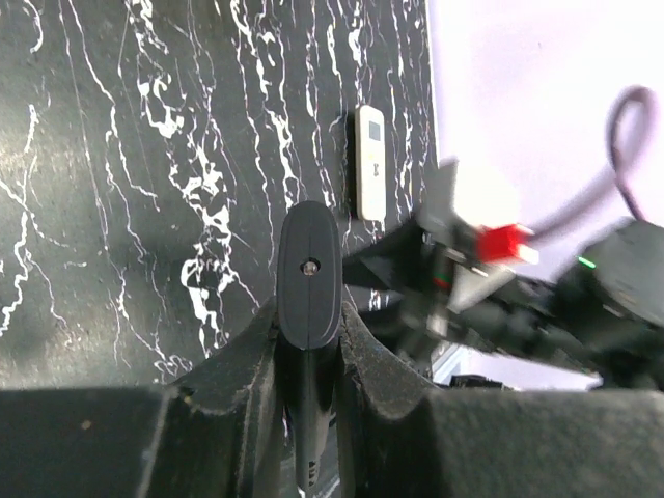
The small narrow white stick remote at column 369, row 161 appears at a camera distance of 52.6 centimetres.
The small narrow white stick remote at column 369, row 161 and the slim black remote at column 309, row 272 sit about 44.0 centimetres from each other.
The z-distance from the camera to the surface at column 366, row 205 is 52.2 centimetres.
Seen from the camera, the surface at column 78, row 189 lies at a depth of 26.9 centimetres.
